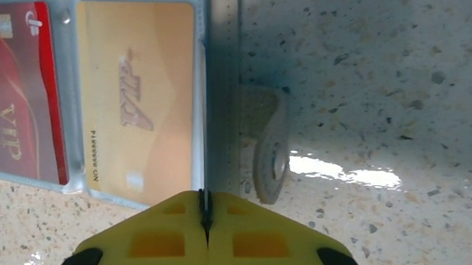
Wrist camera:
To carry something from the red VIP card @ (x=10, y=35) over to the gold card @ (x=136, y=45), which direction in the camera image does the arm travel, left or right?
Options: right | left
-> right
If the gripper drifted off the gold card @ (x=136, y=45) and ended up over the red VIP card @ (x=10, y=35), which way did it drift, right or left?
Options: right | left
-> left
